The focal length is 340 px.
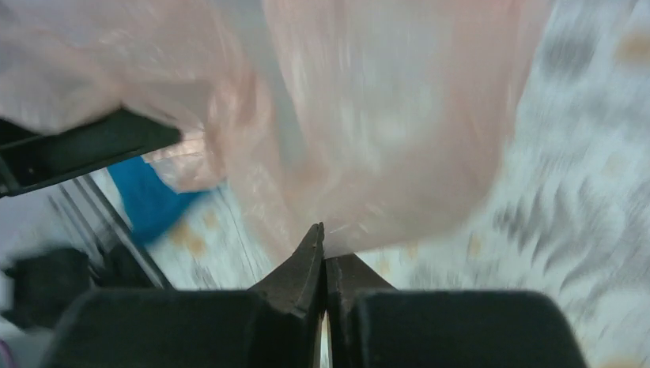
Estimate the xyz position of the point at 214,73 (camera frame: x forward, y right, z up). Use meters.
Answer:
(0.200, -0.064, 0.064)

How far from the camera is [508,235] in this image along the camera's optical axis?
322 millimetres

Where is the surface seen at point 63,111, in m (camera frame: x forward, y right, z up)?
(0.170, -0.130, 0.036)

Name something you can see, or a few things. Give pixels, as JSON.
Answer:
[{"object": "film", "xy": [368, 114]}]

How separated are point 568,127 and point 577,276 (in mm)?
143

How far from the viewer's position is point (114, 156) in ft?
0.603

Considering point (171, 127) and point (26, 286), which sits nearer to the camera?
point (171, 127)

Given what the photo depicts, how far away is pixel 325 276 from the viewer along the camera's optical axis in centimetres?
9.4

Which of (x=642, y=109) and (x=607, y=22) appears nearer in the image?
(x=642, y=109)

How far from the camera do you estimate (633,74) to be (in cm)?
32.4

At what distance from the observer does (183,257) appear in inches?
18.28

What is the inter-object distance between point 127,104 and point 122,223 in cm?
42.4

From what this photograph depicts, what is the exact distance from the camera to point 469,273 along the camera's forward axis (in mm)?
324

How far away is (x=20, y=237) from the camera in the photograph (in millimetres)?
624

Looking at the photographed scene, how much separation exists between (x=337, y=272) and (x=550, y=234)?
30.0 centimetres

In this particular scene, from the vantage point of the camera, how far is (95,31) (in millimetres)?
182

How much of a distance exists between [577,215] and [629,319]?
90mm

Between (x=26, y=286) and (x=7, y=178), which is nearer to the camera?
(x=7, y=178)
